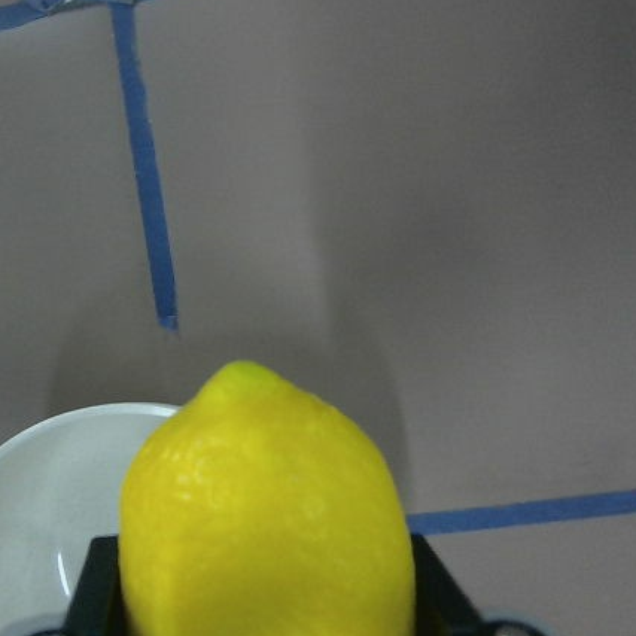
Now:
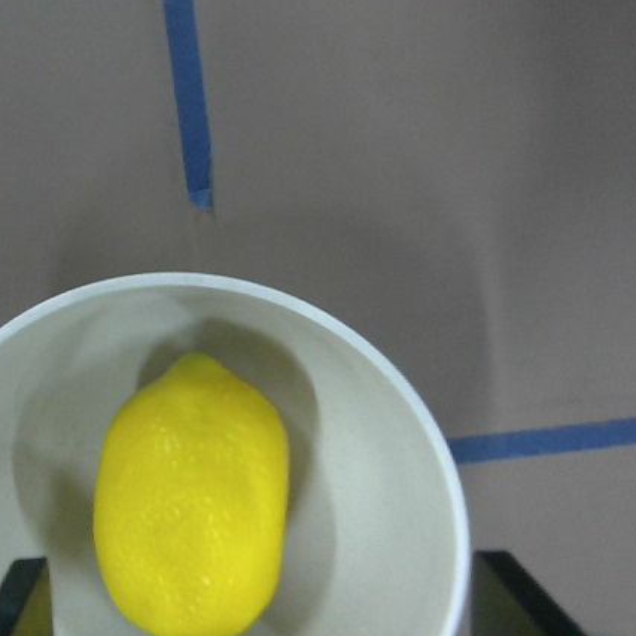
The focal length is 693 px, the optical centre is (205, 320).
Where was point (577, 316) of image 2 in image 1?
[478, 417]
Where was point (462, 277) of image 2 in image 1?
[381, 386]
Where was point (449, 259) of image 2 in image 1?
[370, 371]
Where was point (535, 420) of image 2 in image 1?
[448, 503]
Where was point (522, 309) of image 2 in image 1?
[432, 411]
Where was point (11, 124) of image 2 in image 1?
[18, 265]
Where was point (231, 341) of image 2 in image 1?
hidden
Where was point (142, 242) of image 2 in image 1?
[122, 357]
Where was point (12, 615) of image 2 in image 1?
on the gripper
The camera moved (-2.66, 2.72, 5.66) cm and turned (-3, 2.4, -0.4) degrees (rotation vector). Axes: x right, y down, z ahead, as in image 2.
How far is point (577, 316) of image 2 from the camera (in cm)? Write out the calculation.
In image 1: (478, 417)
Lens distortion: small
With the camera's turn undone = (478, 417) rotated by (3, -2.4, 0.4) degrees = (443, 381)
Shift in x = 443 - 577 = -134 px
Pixels from centre = 443 - 205 = 238 px
Depth = (focal length * move right - pixels from centre * move ahead) / shift = (693 * (-2.66) - 238 * 5.66) / (-134) = (-1843.38 - 1347.08) / (-134) = -3190.46 / (-134) = 23.8 cm
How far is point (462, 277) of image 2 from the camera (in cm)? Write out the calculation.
In image 1: (381, 386)
Lens distortion: small
With the camera's turn undone = (381, 386) rotated by (3, -2.4, 0.4) degrees = (349, 350)
Shift in x = 349 - 462 = -113 px
Pixels from centre = 349 - 205 = 144 px
Depth = (focal length * move right - pixels from centre * move ahead) / shift = (693 * (-2.66) - 144 * 5.66) / (-113) = (-1843.38 - 815.04) / (-113) = -2658.42 / (-113) = 23.5 cm
